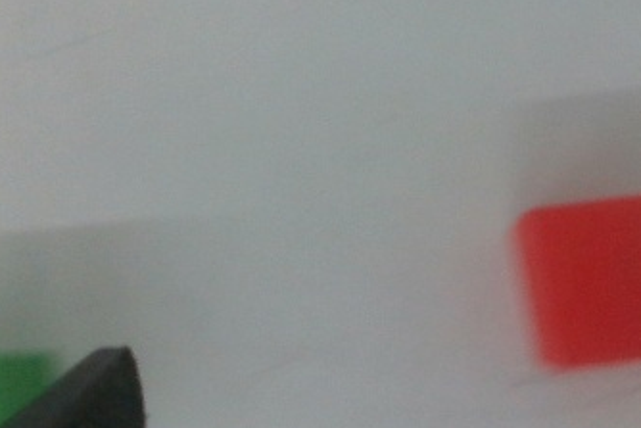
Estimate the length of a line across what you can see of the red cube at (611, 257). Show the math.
Actual size ≈ 4.6 cm
Opposite edges: (603, 199), (626, 361)
Size in pixels = √((626 - 603)² + (361 - 199)²) = 164 px
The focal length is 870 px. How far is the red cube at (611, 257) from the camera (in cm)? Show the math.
Depth = focal length · actual size / size in pixels = 870 · 4.6 / 164 = 24.4 cm
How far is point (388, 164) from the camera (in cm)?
31.2
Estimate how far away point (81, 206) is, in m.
0.312
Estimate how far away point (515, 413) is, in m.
0.292
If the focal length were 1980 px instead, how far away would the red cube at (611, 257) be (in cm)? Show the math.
Depth = focal length · actual size / size in pixels = 1980 · 4.6 / 164 = 55.5 cm
